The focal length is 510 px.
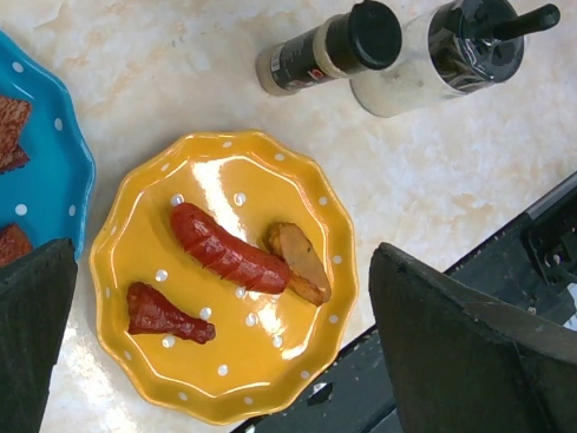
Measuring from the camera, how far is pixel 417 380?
120mm

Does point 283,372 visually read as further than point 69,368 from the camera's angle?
Yes

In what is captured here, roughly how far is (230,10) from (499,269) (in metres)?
0.335

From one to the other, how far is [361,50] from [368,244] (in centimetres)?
17.9

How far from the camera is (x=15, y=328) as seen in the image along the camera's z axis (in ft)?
0.333

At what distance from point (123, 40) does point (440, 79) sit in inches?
8.51

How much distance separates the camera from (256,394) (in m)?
0.361

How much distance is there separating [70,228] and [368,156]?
0.806ft

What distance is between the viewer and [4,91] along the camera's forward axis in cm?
28.3

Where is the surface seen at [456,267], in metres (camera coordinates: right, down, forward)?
(0.146, 0.044, 0.478)

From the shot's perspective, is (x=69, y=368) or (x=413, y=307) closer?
(x=413, y=307)

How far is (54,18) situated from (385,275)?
0.283 m

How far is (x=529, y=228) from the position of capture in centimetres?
51.9

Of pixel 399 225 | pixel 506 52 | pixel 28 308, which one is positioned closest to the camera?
pixel 28 308

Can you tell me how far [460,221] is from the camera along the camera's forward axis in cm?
48.1

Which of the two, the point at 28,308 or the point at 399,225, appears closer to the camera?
the point at 28,308

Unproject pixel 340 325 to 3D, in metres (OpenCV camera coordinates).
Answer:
(0.036, 0.079, 0.387)

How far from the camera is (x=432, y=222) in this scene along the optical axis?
0.464 metres

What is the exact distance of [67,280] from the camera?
138 mm

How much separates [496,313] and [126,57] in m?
0.302

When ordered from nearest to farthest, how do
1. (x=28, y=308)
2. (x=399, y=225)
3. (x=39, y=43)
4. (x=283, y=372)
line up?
1. (x=28, y=308)
2. (x=39, y=43)
3. (x=283, y=372)
4. (x=399, y=225)

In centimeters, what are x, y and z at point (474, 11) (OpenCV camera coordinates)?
(11.6, -13.0, 33.3)

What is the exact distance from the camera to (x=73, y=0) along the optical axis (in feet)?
1.029
